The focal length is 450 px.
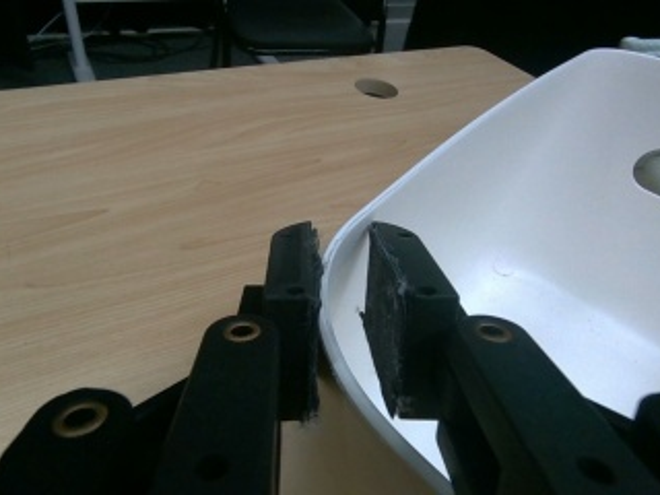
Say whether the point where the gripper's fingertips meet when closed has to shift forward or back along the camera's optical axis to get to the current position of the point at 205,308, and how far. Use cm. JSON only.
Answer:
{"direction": "forward", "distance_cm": 14.0}

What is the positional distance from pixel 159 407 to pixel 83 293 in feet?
0.700

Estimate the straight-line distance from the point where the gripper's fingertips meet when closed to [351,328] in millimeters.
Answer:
34

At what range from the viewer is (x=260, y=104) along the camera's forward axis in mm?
441

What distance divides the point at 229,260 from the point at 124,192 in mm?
101

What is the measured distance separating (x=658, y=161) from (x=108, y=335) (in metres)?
0.306

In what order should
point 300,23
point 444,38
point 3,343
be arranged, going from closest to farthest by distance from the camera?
point 3,343 < point 300,23 < point 444,38

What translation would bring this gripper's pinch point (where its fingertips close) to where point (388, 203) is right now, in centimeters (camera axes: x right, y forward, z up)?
(1.8, 3.7, 2.2)

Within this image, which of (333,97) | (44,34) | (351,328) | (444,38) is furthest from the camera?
(44,34)

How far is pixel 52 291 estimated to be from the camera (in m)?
0.243

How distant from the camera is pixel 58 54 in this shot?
1689 millimetres

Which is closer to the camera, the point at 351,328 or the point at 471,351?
the point at 471,351

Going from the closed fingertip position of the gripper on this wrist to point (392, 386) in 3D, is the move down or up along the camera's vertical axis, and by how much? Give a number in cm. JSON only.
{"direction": "down", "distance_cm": 1.8}

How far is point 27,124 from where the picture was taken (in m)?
0.353

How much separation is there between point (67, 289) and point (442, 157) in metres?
0.214

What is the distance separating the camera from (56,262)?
258 mm

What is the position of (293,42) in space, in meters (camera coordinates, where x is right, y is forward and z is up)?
(-0.087, 1.060, 0.488)

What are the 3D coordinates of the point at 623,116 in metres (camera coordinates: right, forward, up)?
(0.148, 0.236, 0.066)

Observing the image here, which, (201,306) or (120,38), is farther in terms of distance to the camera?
(120,38)

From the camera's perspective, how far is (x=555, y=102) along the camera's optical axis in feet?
0.766

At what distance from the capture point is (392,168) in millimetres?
397

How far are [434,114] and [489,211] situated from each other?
0.879ft

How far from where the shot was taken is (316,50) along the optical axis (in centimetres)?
108.7

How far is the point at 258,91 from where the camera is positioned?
1.507 ft

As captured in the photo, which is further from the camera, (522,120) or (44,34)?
(44,34)

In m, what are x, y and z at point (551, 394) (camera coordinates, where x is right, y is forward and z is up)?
(0.028, 0.058, -0.019)

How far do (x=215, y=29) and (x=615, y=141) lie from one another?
110.1 centimetres
